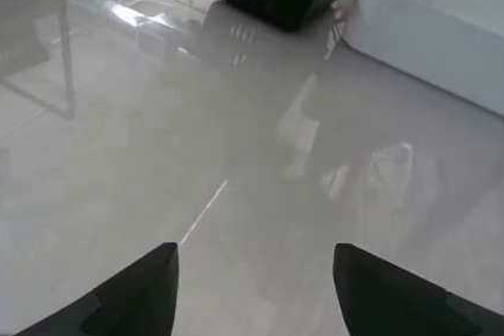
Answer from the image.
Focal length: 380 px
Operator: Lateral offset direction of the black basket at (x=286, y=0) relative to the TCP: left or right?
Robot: right
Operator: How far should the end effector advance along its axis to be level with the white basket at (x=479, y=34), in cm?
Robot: 21.6 centimeters
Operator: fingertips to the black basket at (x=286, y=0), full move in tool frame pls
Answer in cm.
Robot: 4.3 centimeters right, 9.9 centimeters up and 26.3 centimeters forward
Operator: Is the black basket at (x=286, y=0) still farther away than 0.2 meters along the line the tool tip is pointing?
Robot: yes
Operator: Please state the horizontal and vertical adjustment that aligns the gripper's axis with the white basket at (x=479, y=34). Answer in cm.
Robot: 18.5 centimeters right and 7.1 centimeters up
